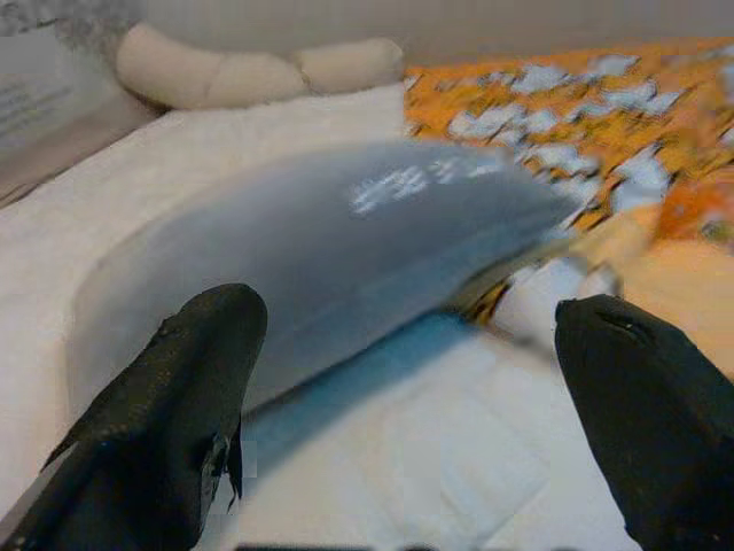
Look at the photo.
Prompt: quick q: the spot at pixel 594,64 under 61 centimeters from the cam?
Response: nope

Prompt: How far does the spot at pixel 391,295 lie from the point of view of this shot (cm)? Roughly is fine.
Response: 35 centimeters

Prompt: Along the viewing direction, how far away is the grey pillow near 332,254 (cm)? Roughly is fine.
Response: 32 centimeters

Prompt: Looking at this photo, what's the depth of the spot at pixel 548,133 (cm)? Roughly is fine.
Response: 75 centimeters

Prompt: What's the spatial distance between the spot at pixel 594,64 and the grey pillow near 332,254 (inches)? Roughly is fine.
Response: 39 inches

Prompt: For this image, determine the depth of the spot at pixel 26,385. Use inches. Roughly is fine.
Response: 18 inches

